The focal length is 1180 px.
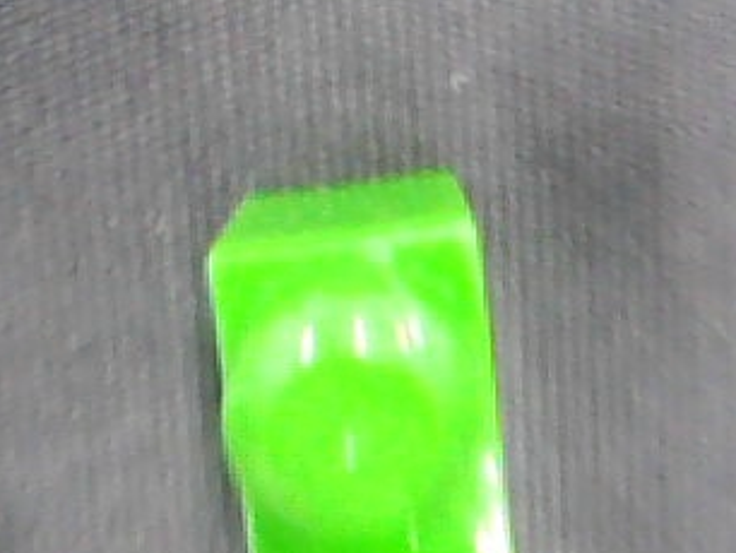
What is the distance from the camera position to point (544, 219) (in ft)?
0.518

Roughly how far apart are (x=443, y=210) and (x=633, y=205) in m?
0.037

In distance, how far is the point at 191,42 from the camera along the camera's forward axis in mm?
153

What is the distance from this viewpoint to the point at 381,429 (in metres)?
0.121

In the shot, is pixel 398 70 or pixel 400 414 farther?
pixel 398 70

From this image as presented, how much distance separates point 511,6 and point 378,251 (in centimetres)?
4.5

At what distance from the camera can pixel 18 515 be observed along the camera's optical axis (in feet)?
0.551

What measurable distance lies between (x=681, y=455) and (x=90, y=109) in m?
0.092

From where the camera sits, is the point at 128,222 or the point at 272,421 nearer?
the point at 272,421

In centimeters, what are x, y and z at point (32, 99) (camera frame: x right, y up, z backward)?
(-4.4, 2.3, -15.4)

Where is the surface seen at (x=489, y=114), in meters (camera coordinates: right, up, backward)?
(0.016, 0.021, -0.154)

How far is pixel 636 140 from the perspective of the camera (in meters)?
0.156

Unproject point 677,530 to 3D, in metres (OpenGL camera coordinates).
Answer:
(0.043, -0.035, -0.168)

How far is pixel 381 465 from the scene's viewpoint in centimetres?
12.2

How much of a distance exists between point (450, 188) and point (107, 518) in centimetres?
6.8

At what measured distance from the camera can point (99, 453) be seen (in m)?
0.166

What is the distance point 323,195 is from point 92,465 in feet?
0.166

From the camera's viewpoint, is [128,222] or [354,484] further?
[128,222]

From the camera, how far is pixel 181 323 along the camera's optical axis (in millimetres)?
162

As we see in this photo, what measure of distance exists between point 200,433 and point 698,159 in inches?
3.01

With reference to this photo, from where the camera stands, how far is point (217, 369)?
163 mm
